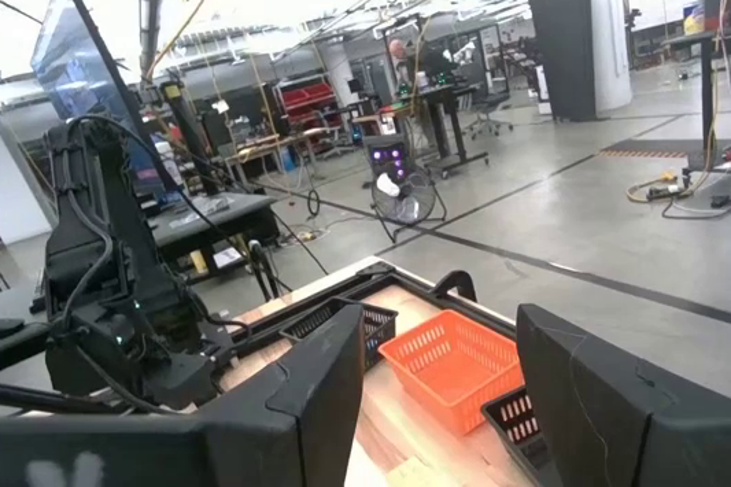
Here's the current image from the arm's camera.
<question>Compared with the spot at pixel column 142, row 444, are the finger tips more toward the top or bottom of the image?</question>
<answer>Top</answer>
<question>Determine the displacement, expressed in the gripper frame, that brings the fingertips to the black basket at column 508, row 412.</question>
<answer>Right by 0.093 meters / down by 0.240 meters / forward by 0.238 meters</answer>
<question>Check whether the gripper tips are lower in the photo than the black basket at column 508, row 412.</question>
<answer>No</answer>
